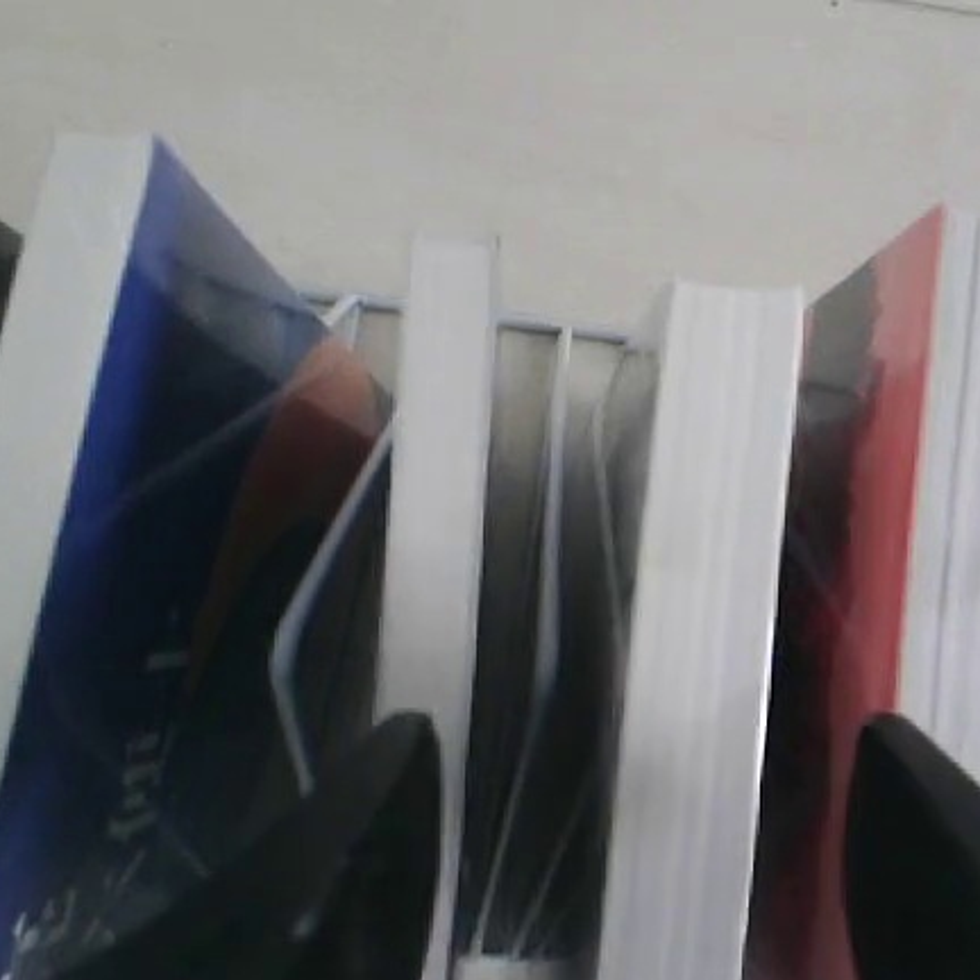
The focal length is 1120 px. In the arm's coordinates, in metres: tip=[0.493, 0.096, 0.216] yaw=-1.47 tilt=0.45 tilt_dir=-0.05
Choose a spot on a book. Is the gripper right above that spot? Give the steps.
Book: at (180, 425)
Going straight down, the gripper lands at: (643, 773)
Gap right in the image: about -0.065 m
Gap up in the image: about 0.044 m
Image right, in the arm's axes = (cos(yaw), sin(yaw)) = (cos(-1.47), sin(-1.47)) = (0.101, -0.995)
Image up, in the arm's axes = (-sin(yaw), cos(yaw)) = (0.995, 0.101)
Move = gap right * image right + gap up * image up = -0.065 * (0.101, -0.995) + 0.044 * (0.995, 0.101) = (0.037, 0.069) m
Target = tip + move = (0.493, 0.096) + (0.037, 0.069) = (0.530, 0.165) m
Length of the move = sqrt(0.037^2 + 0.069^2) = 0.078 m
Lined up (within 0.02 m)? 0.078 >= 0.02, so no
